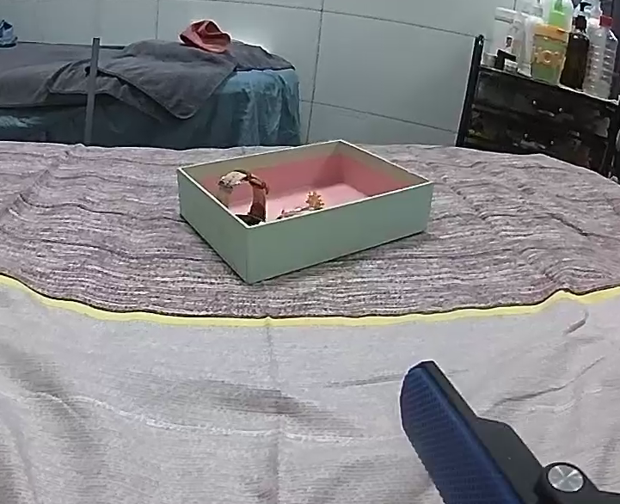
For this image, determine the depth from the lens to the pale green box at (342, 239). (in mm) approximately 448 millimetres
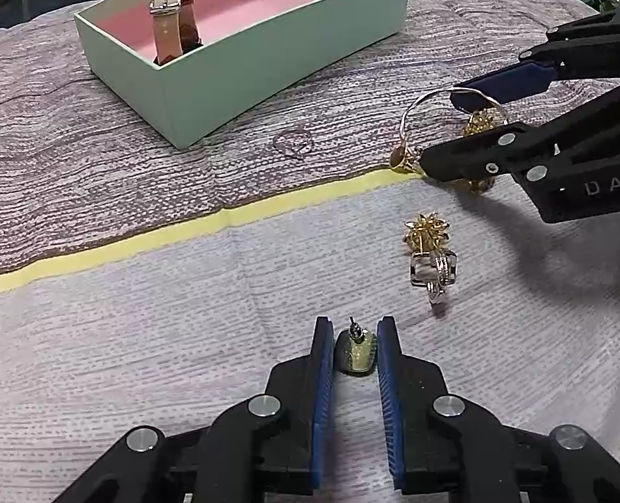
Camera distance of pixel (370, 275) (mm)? approximately 145 millimetres
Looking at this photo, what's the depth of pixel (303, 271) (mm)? approximately 147 millimetres
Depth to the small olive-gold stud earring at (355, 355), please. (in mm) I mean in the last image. approximately 123 millimetres
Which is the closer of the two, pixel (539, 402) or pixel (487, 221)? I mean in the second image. pixel (539, 402)
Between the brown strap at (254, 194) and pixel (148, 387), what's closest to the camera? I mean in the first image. pixel (148, 387)
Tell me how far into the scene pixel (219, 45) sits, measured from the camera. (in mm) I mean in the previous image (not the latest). approximately 1153 millimetres
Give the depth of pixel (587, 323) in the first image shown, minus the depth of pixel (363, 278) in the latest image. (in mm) 223 millimetres
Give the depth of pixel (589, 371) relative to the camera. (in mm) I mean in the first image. approximately 312 millimetres
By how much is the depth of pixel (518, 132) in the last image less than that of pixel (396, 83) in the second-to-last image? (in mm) 1458 millimetres
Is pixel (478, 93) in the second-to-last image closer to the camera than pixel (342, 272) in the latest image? no
